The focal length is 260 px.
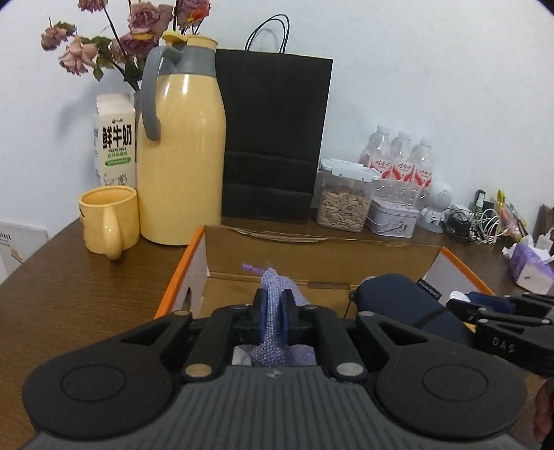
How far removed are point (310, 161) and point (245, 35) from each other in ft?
1.087

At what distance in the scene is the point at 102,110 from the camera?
13.41 inches

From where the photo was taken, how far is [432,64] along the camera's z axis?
46.9cm

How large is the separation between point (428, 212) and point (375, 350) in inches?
25.92

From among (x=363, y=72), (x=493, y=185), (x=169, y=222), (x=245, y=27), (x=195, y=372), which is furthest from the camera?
(x=493, y=185)

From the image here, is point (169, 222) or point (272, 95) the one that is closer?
point (169, 222)

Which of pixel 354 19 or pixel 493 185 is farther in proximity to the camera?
pixel 493 185

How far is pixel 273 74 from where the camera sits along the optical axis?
1.328ft

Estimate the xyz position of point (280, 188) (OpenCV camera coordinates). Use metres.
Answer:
(0.012, -0.081, 0.488)

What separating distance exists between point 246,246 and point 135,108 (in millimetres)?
347

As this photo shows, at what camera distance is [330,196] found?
19.11 inches

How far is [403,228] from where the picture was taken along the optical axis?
51.3 cm

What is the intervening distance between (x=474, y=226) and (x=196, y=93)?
767 millimetres

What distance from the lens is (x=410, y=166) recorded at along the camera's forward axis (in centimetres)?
54.1

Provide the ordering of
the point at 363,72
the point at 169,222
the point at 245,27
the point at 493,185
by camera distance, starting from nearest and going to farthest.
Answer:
1. the point at 169,222
2. the point at 245,27
3. the point at 363,72
4. the point at 493,185

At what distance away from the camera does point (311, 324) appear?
9.6cm

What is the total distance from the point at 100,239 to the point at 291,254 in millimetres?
260

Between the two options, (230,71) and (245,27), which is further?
(245,27)

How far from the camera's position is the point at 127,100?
38.0 cm

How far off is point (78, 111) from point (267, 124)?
0.526 m

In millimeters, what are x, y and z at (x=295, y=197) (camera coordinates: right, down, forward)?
(39, -65, 492)

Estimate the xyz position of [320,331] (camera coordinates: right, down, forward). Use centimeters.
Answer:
(1.5, 3.4, 8.3)

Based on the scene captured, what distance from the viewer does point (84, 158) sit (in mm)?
535
